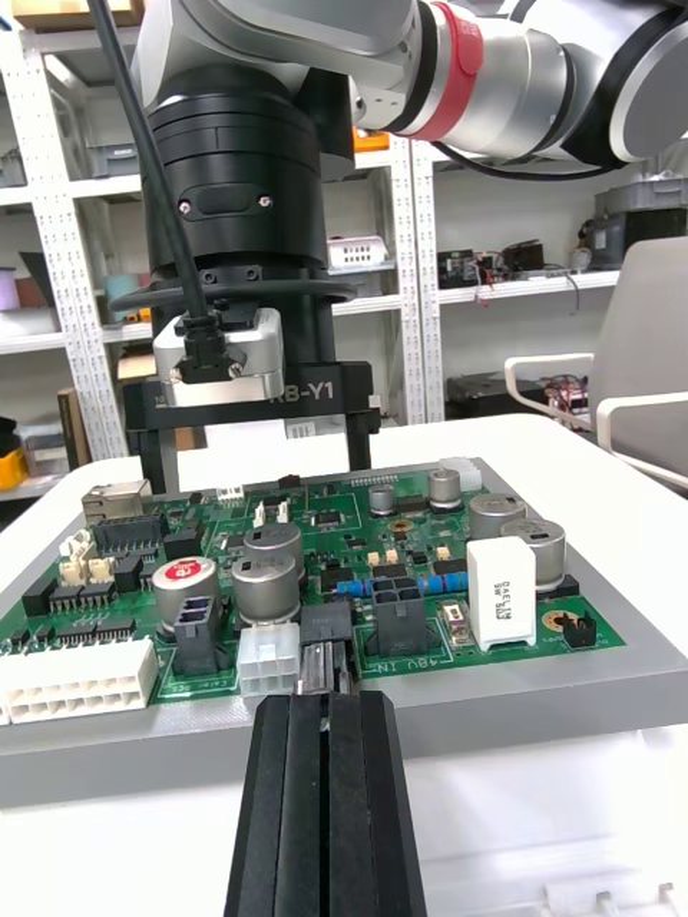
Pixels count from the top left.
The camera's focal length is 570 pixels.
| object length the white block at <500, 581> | 2.7 cm |
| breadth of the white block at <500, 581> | 1.7 cm |
